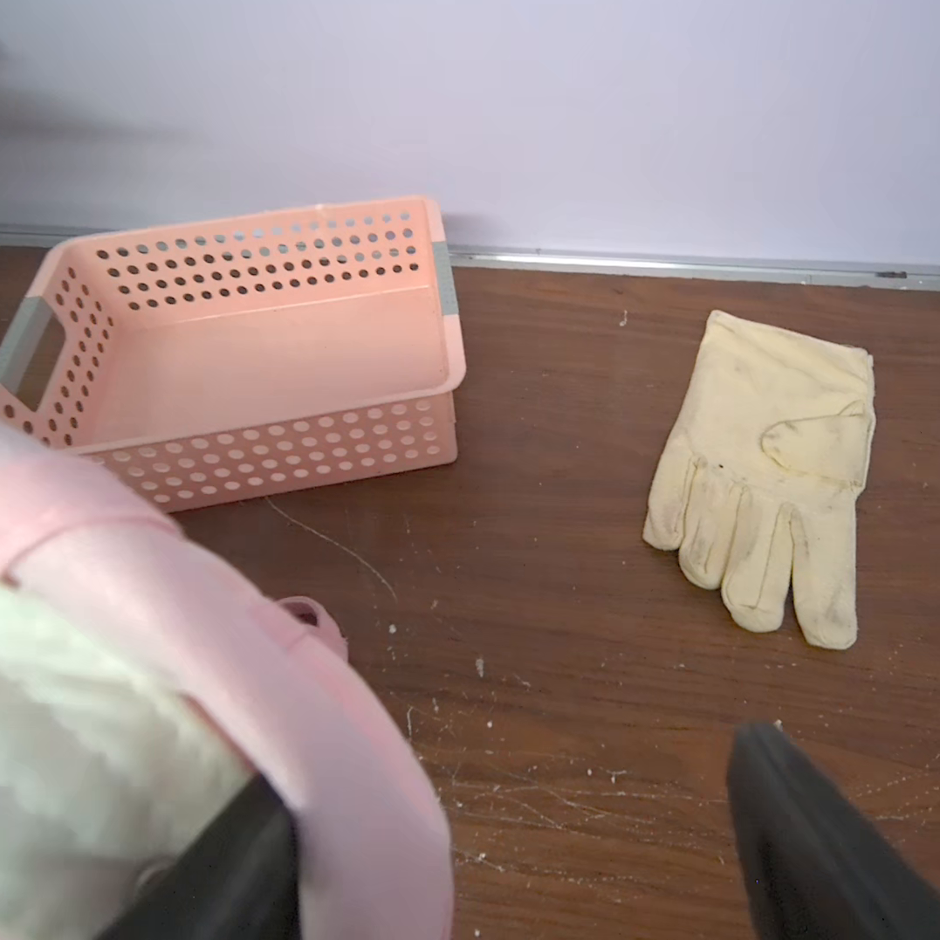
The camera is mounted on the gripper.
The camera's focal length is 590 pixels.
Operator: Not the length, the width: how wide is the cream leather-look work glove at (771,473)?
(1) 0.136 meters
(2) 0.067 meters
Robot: 1
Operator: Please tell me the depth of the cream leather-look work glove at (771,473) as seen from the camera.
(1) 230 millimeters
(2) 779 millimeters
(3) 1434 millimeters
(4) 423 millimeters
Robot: 4
